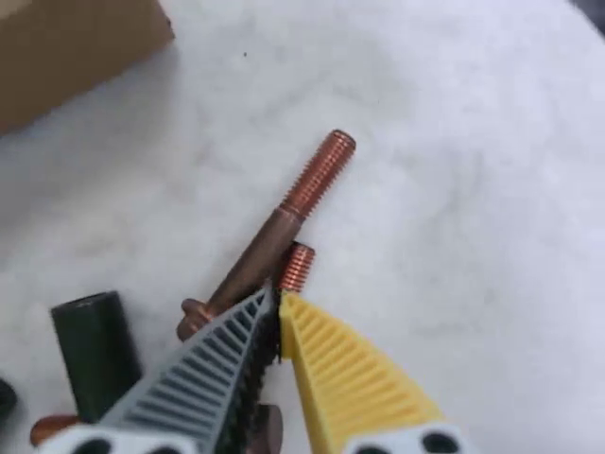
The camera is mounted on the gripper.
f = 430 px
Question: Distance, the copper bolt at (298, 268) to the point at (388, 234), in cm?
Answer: 3.1 cm

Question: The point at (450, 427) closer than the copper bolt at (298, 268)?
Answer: yes

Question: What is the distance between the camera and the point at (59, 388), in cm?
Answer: 12.8 cm

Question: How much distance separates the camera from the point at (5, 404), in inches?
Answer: 4.8 in

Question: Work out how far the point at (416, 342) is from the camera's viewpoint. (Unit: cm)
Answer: 13.4 cm

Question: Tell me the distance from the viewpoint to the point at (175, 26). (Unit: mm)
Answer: 129 mm

